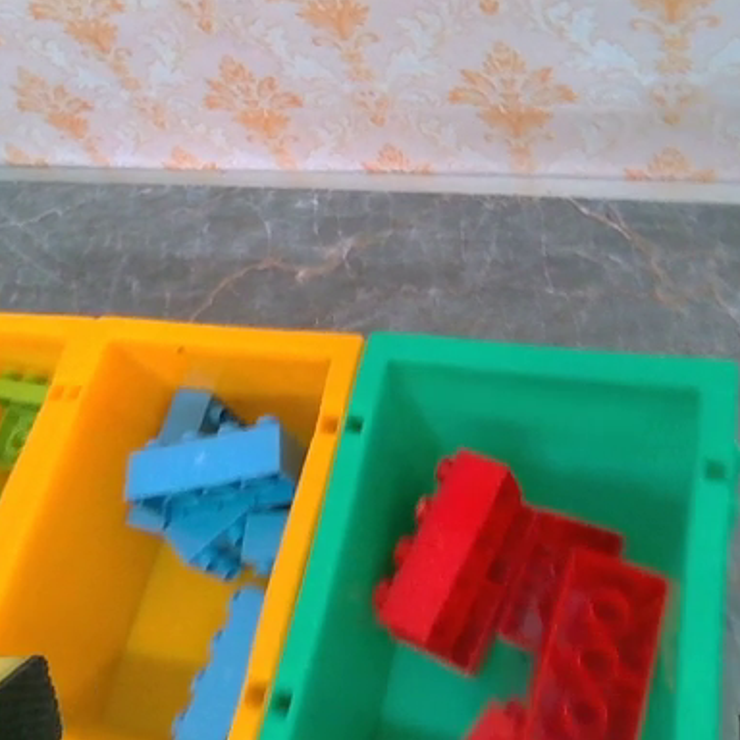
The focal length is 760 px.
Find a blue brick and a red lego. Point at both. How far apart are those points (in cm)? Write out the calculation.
Blue brick: pixel (239, 455), depth ≈ 27.5 cm
Red lego: pixel (440, 604), depth ≈ 24.1 cm
Offset in the image plane ≈ 8.4 cm
Depth offset = 27.5 − 24.1 = 3.4 cm
Total distance = √(offset in the image plane² + depth offset²) = √(8.4² + 3.4²) = 9.1 cm
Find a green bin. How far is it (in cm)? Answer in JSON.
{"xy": [615, 440], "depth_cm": 26.1}
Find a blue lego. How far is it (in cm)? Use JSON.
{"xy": [201, 729], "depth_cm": 27.0}
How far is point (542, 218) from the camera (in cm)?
35.9
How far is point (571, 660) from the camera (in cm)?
23.3
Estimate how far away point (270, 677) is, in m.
0.225
